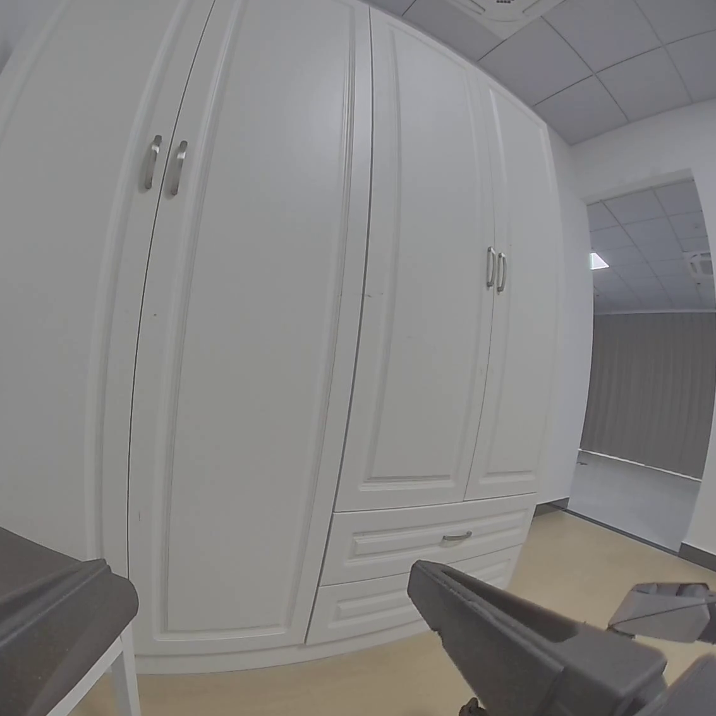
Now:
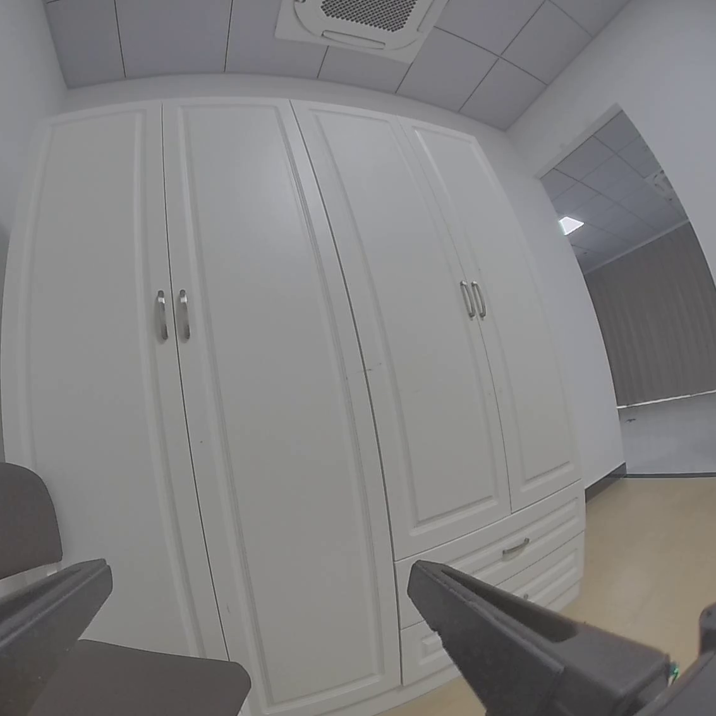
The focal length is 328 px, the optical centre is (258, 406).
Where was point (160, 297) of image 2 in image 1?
[156, 144]
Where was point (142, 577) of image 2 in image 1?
[50, 458]
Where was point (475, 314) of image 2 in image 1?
[493, 286]
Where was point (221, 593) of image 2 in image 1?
[135, 497]
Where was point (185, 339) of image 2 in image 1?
[170, 195]
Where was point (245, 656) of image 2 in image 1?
[146, 574]
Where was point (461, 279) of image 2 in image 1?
[490, 245]
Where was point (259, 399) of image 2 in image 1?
[236, 286]
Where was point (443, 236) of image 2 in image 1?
[485, 197]
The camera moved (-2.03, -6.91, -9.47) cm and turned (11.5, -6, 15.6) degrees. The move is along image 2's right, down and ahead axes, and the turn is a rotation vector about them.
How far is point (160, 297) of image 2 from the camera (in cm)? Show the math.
Same point in image 1: (156, 144)
Lens distortion: too large to triangulate
Depth by eye ≈ 65.9 cm
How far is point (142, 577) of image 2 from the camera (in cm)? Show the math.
Same point in image 1: (50, 458)
Lens distortion: too large to triangulate
Depth by eye ≈ 59.0 cm
